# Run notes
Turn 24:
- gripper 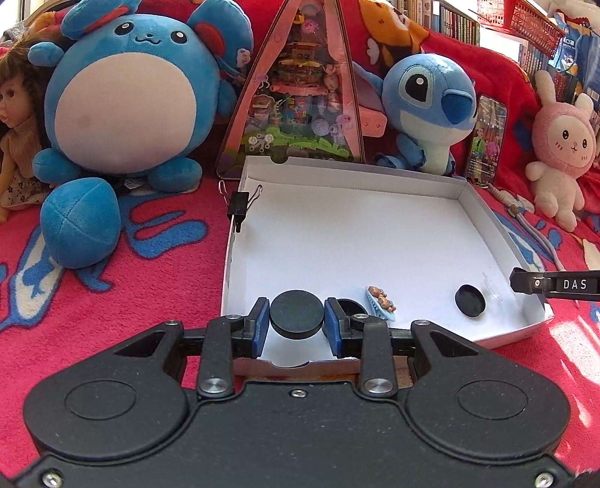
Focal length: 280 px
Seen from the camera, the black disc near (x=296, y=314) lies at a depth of 14.8 cm.
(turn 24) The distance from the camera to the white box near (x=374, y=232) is 27.7 cm.
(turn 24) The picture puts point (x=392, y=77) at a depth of 28.8 cm.
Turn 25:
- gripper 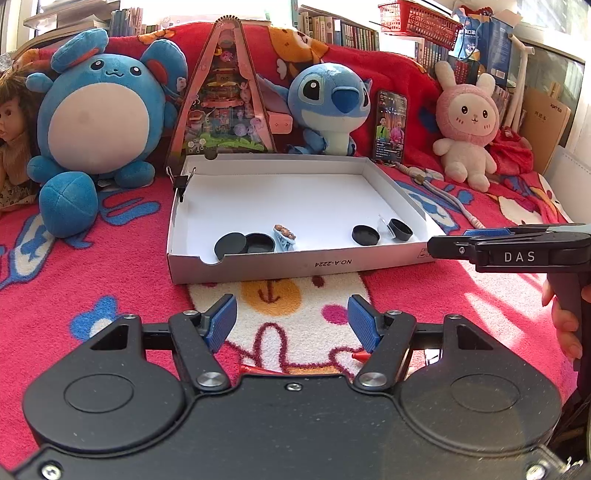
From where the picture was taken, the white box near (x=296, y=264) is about 24.3 cm away.
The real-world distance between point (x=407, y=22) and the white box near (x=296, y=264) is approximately 63.0 cm.
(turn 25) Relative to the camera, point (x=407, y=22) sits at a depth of 46.9 cm.
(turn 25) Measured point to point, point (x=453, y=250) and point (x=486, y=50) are 74.5 cm apart.
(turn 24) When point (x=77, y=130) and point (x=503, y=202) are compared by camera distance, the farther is point (x=503, y=202).
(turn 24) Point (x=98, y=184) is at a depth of 18.9 cm.
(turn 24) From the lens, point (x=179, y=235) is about 24.0 cm away.
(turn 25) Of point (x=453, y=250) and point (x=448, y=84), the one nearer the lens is point (x=453, y=250).
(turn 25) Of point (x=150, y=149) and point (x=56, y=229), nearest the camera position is point (x=56, y=229).
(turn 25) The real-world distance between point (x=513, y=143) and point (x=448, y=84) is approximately 26.5 cm.
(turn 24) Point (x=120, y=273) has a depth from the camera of 19.6 cm.
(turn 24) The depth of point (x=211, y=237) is 24.5 cm.
